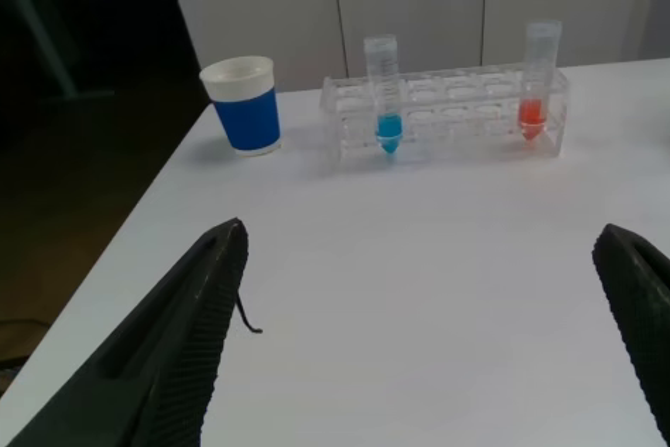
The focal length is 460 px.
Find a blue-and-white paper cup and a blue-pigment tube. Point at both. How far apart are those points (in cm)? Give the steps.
Blue-and-white paper cup: at (239, 84), depth ≈ 46.6 cm
Blue-pigment tube: at (380, 47), depth ≈ 43.4 cm
Difference across the image ≈ 14.6 cm
Depth difference = 46.6 − 43.4 = 3.2 cm
Straight-line distance = √(difference across the image² + depth difference²) = √(14.6² + 3.2²) = 14.9 cm
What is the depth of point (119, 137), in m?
2.40
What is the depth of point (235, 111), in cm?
48.8
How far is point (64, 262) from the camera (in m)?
1.67
